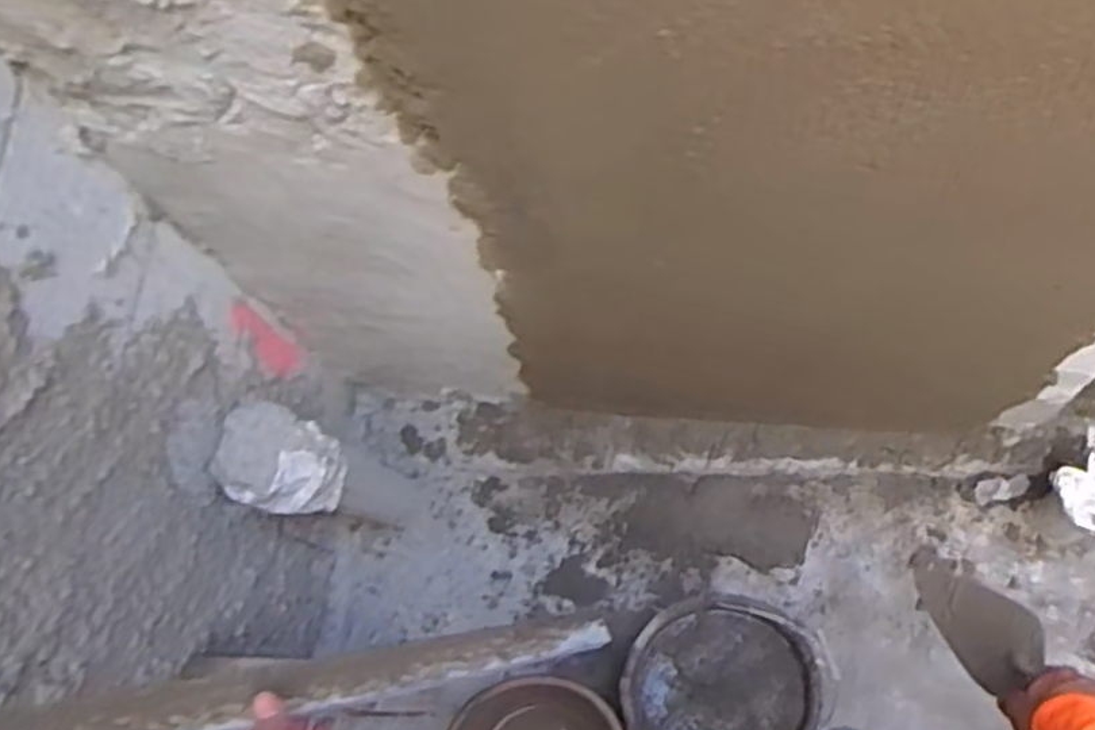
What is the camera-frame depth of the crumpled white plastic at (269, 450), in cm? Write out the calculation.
Edge pixels: (208, 464), (347, 464)
Actual span across the view: about 16.1 cm
Span in pixels = 347 - 208 = 139 px
Focal length: about 910 px
Distance from the camera = focal length * actual span / span in pixels = 910 * 16.1 / 139 = 105.4 cm
